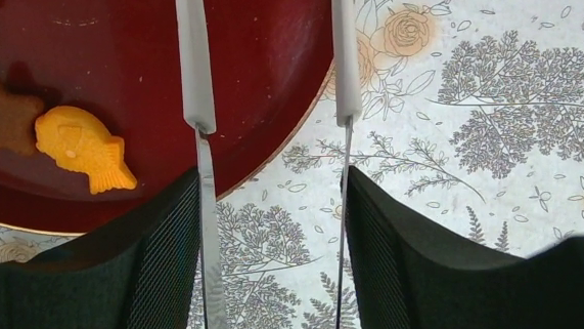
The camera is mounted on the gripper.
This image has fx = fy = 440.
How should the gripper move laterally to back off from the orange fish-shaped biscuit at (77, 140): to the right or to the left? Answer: right
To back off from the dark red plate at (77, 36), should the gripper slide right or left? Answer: right
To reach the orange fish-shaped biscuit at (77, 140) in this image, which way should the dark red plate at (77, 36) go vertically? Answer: down
